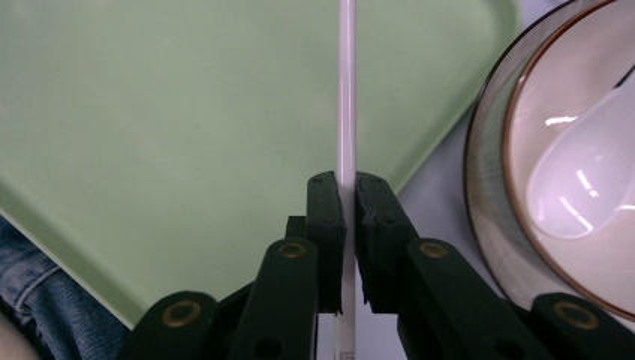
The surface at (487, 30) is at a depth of 18.0 cm.
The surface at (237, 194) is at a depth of 18.2 cm.
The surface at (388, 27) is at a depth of 18.3 cm.
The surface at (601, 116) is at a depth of 13.3 cm.
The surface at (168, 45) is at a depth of 18.8 cm.
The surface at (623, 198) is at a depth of 14.8 cm.
